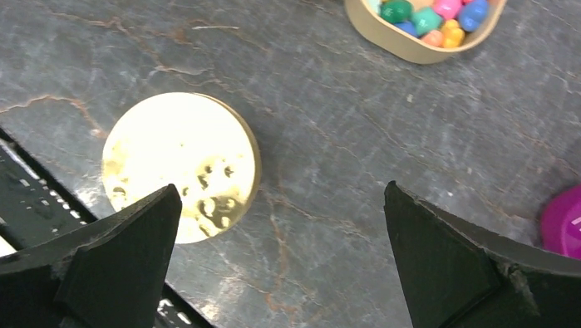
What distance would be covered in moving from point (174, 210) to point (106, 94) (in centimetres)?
15.9

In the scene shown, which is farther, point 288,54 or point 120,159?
point 288,54

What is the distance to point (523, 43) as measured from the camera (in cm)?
28.2

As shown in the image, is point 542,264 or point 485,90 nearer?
point 542,264

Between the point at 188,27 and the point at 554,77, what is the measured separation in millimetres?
289

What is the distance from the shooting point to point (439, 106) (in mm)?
276

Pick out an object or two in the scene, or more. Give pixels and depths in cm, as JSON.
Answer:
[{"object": "lid", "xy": [180, 164], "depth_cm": 19.0}]

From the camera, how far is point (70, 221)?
0.26 m

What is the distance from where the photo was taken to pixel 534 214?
0.28m

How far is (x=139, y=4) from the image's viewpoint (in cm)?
25.8

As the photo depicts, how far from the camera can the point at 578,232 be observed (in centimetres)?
26.5

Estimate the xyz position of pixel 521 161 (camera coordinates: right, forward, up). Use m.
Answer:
(0.181, 0.282, 0.002)

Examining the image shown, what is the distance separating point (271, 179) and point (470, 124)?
160mm

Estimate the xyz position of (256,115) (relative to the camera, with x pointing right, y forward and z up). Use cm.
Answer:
(-2.5, 26.5, 3.6)

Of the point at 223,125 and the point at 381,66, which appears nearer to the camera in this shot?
the point at 223,125

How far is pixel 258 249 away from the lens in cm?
26.5

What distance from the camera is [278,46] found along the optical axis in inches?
10.49

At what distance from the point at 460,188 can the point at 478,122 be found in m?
0.05
